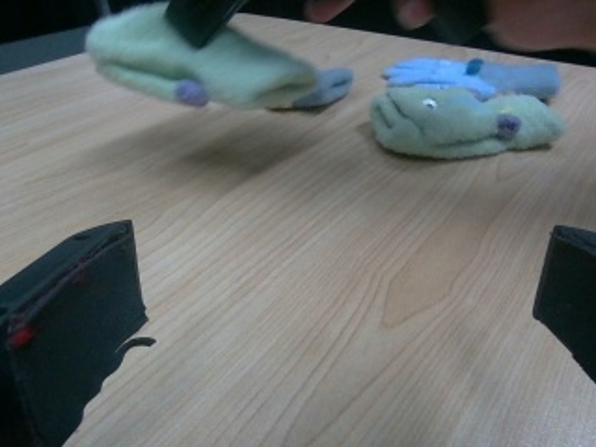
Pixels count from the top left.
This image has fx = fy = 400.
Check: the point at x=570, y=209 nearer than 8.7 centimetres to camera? No.
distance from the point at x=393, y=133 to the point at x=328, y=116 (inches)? 3 inches.
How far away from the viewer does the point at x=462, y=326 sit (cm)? 15 centimetres.
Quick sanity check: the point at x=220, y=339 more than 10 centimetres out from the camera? Yes.
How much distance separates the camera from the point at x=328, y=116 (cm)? 30 centimetres.
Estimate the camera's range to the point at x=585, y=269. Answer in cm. 8 centimetres.
